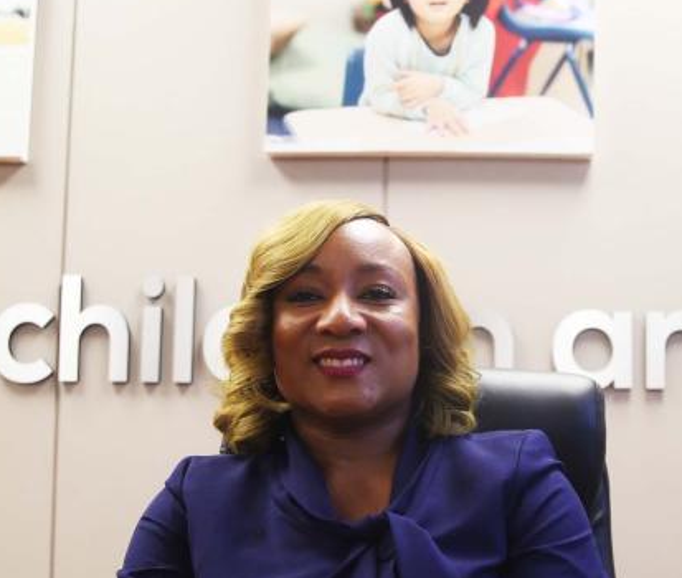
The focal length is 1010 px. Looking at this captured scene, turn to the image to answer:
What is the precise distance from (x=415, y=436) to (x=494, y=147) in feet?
3.25

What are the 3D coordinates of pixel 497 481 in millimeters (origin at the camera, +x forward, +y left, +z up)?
(1330, -209, -258)

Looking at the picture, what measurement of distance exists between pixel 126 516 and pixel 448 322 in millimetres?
1050

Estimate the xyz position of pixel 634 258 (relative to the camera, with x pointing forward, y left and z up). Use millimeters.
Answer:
(2253, -651, 64)

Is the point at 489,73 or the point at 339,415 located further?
the point at 489,73

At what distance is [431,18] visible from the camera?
2.33m

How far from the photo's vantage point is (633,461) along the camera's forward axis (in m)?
2.18

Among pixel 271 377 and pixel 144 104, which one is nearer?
pixel 271 377

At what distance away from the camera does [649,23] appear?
2.35m

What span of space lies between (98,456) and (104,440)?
0.04m

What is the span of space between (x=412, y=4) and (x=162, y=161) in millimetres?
662

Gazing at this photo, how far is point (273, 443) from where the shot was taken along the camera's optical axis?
149 cm

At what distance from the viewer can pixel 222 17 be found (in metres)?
2.40

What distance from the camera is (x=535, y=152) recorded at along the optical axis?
2.27 metres

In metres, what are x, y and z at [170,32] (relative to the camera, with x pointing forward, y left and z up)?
(2.39, 0.39, 0.58)

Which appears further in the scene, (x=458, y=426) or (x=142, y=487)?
(x=142, y=487)

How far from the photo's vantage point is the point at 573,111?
228 cm

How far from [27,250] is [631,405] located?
4.59 ft

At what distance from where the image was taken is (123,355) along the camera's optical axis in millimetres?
2254

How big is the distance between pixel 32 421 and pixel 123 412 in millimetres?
206

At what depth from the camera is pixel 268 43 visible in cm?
237
